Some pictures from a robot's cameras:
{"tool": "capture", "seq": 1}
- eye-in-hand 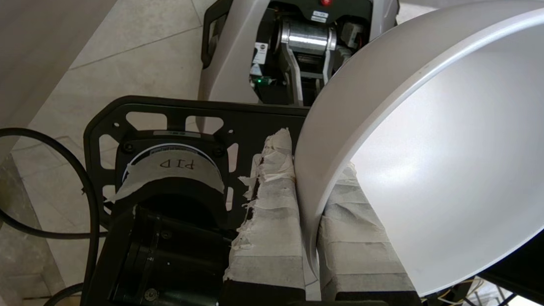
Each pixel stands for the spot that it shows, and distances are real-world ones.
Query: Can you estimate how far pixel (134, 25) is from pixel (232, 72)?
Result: Around 35.7 centimeters
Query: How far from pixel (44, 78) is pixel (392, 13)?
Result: Around 79.7 centimeters
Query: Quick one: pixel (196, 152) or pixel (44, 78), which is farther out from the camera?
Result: Pixel (44, 78)
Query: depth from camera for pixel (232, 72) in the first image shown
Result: Around 86.5 centimeters
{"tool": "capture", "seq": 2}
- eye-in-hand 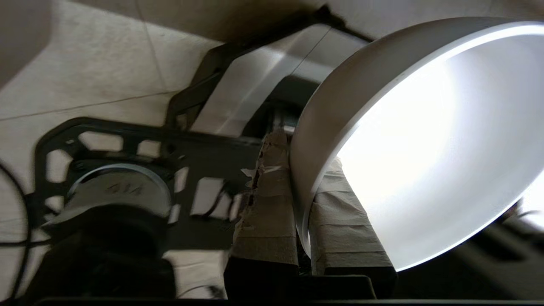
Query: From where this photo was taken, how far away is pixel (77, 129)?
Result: Around 24.5 centimeters
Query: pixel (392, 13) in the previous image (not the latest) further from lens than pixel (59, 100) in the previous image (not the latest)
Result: No
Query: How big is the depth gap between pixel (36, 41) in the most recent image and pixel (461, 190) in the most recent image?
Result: Around 31.1 centimeters
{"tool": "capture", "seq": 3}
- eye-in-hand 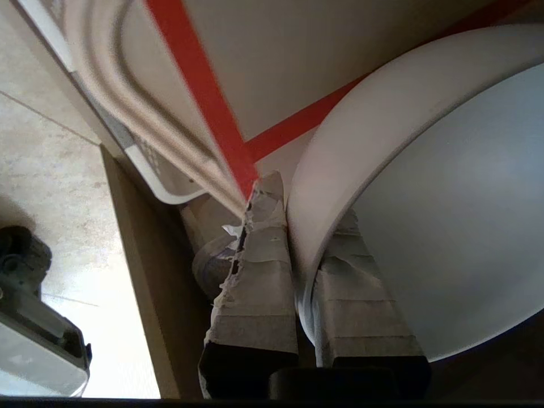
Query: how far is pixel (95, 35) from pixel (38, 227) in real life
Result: Around 55.7 centimeters
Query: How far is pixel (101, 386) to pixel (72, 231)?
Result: Around 52.2 centimeters
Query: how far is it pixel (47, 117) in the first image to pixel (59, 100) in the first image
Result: Around 8.2 centimeters
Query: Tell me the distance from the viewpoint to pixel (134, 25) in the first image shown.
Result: Around 96.3 centimeters
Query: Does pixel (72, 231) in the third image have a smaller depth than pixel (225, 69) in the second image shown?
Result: No
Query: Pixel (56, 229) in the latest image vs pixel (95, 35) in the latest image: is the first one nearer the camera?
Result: No
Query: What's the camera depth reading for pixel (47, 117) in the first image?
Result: Around 108.0 centimeters
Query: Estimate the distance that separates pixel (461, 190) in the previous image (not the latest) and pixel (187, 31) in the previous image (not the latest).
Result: Around 59.8 centimeters
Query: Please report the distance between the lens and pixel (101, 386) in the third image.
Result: Around 93.2 centimeters
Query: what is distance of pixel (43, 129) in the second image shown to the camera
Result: Around 64.2 centimeters
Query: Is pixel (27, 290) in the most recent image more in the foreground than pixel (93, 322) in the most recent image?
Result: Yes
